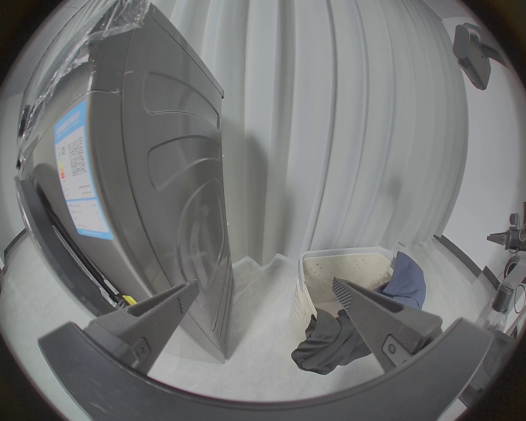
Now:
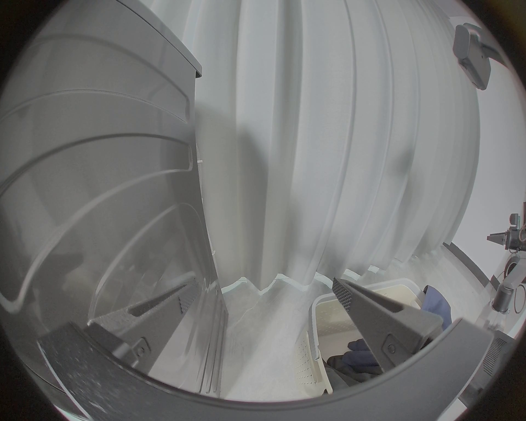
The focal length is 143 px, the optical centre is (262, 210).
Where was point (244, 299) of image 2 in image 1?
[248, 274]
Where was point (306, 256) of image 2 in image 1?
[299, 235]
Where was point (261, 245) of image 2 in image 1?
[263, 223]
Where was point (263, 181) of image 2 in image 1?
[264, 172]
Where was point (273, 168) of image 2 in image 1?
[271, 163]
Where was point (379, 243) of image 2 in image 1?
[363, 227]
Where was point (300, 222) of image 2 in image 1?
[293, 207]
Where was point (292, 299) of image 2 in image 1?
[289, 275]
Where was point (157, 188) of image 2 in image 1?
[208, 168]
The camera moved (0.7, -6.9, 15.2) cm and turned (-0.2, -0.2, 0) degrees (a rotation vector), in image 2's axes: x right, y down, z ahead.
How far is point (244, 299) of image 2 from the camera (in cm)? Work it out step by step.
In image 1: (248, 274)
Lens distortion: too large to triangulate
Estimated depth ≈ 62.4 cm
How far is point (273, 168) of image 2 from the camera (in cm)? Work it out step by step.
In image 1: (271, 163)
Lens distortion: small
Without the rotation = (271, 163) rotated by (0.2, 0.2, 0) degrees = (272, 162)
Parallax in y = 162 − 168 = -6 px, too small to triangulate
Estimated depth ≈ 40.6 cm
